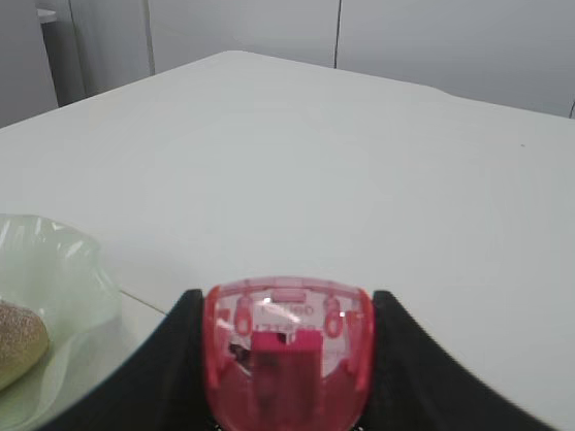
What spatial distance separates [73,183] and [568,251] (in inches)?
18.70

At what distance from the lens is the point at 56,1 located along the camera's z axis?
1359 millimetres

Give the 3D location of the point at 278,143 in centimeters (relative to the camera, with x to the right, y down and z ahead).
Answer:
(-1.1, -8.8, 61.9)

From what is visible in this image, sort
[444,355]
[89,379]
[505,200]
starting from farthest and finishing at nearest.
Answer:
1. [505,200]
2. [89,379]
3. [444,355]

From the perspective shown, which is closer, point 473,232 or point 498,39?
point 473,232

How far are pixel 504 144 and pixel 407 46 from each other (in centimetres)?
33.1

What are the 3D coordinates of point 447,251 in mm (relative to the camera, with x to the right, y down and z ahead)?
(136, 30, 433)

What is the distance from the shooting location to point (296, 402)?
0.353 feet

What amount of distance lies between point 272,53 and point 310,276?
720 mm

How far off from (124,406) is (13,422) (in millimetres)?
266

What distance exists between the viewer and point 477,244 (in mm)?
440

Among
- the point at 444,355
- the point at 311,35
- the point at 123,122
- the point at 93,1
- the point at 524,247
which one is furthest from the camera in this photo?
the point at 93,1

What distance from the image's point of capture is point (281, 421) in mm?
108

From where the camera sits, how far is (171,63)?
3.812 feet

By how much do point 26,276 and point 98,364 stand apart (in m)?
0.090

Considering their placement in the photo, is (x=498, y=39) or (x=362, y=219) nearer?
(x=362, y=219)

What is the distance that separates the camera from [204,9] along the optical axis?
1.041 metres

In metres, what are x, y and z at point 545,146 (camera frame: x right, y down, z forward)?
(0.311, -0.083, 0.612)

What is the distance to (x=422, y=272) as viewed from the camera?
0.408 metres

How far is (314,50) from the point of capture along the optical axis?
963 millimetres

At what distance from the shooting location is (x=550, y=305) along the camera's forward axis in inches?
14.76

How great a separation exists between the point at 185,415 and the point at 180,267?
0.329m

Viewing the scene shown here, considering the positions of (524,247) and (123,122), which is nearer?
(524,247)
